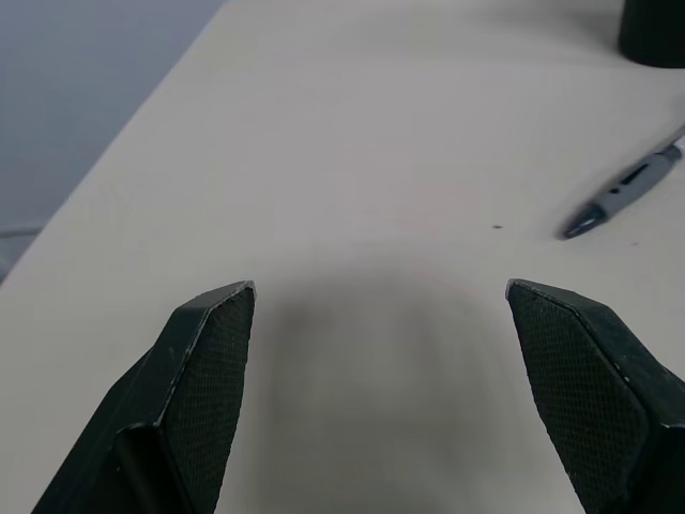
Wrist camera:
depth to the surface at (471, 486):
9 centimetres
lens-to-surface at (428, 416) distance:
11 centimetres
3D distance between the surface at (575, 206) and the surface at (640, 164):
3 centimetres
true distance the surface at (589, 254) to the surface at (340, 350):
10 centimetres
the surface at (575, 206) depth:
17 centimetres
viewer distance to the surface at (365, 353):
13 centimetres
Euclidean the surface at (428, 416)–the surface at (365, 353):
3 centimetres
